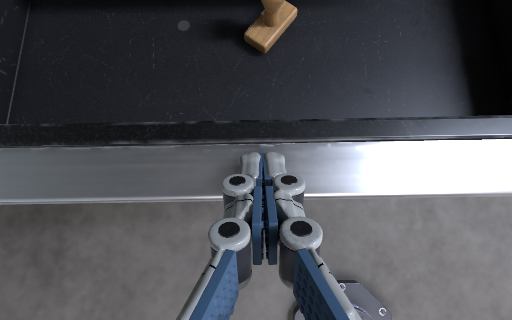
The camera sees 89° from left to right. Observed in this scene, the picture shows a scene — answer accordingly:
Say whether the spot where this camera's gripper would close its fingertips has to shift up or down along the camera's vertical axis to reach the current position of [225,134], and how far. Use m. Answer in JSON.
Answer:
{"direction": "up", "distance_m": 0.029}

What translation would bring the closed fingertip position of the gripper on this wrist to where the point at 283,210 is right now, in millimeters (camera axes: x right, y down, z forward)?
(7, 7, -36)

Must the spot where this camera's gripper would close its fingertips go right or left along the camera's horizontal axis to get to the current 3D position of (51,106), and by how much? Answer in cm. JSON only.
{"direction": "left", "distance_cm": 22.5}

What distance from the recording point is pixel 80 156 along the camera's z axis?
0.164 meters

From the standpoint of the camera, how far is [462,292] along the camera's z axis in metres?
1.009

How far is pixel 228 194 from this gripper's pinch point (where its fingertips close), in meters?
0.028

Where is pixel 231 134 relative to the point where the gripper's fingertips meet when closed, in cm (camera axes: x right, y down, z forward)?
(-1.9, -2.9, 2.4)

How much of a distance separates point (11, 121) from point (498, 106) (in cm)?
52.1

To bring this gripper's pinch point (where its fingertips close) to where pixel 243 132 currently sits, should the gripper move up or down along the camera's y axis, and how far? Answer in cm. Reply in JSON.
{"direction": "up", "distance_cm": 3.0}

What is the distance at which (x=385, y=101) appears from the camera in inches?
11.10

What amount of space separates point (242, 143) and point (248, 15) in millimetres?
212

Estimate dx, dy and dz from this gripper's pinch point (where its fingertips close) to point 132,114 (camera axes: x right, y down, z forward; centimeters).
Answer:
(-13.6, -6.2, 14.2)

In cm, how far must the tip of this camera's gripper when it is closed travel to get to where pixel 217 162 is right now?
3.8

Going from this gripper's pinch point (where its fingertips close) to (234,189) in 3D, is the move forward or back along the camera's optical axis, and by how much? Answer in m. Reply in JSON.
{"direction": "back", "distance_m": 0.025}

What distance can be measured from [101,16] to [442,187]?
14.86 inches

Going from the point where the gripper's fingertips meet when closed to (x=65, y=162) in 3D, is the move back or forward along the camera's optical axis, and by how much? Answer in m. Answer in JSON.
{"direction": "forward", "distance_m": 0.024}

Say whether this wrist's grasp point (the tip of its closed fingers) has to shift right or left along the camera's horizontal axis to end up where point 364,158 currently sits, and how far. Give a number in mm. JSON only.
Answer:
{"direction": "right", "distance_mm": 64}

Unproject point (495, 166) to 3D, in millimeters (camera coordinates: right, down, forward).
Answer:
(147, 4, 160)

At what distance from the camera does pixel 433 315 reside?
993 mm

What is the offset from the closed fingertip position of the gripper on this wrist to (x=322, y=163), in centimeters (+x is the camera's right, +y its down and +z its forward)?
(3.7, -1.1, 2.2)
